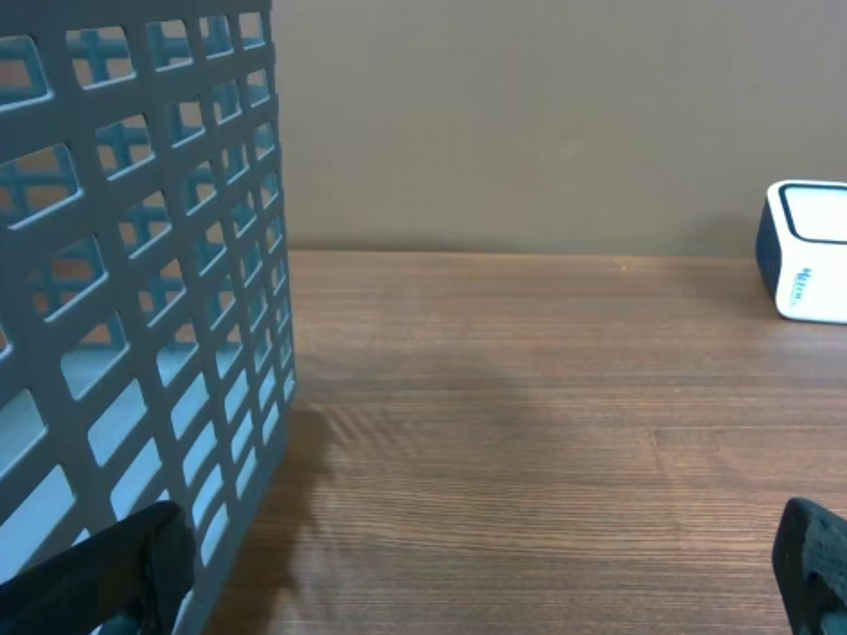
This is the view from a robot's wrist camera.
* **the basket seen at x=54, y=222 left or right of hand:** left
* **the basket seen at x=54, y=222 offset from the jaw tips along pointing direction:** 6.0cm
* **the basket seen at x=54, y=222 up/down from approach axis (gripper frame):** 3.5cm up
